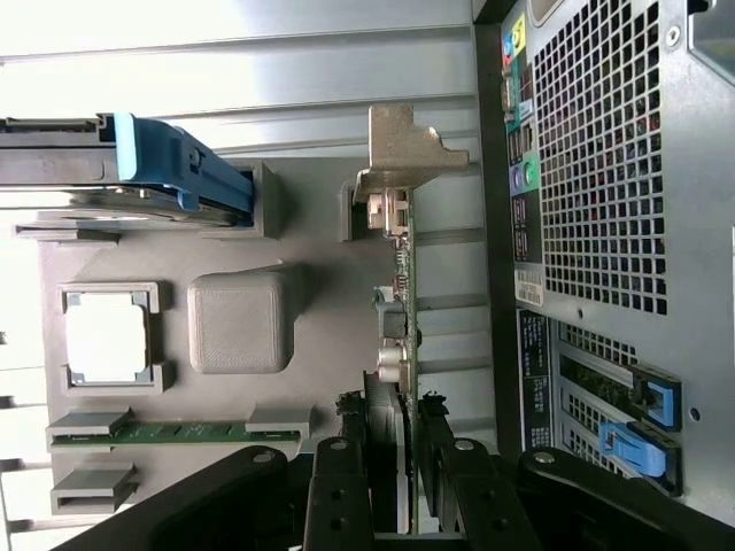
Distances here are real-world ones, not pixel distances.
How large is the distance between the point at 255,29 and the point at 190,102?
5.8 centimetres

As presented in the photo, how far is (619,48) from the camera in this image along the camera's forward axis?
0.485 ft

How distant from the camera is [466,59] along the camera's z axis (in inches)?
10.46

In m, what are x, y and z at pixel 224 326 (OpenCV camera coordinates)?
(-0.041, 0.013, 0.129)

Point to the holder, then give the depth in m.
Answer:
(323, 346), 0.273 m

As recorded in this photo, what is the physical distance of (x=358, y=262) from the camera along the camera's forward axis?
0.886ft

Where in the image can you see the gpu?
(399, 301)

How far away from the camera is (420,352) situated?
0.281m

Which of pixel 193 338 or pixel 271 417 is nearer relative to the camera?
pixel 193 338

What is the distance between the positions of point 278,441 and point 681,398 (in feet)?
0.621

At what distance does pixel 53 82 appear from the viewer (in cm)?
26.4

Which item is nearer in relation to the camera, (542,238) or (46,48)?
(542,238)

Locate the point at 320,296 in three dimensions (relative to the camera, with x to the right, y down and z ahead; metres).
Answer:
(-0.027, 0.009, 0.271)

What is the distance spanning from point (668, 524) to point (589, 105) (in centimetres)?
14.5

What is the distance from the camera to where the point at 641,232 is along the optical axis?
145 mm

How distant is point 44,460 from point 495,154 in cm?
33.2

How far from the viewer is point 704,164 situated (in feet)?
0.381

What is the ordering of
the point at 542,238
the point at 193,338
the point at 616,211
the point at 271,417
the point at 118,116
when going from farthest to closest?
the point at 271,417
the point at 542,238
the point at 616,211
the point at 193,338
the point at 118,116

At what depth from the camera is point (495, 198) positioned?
25.6 cm
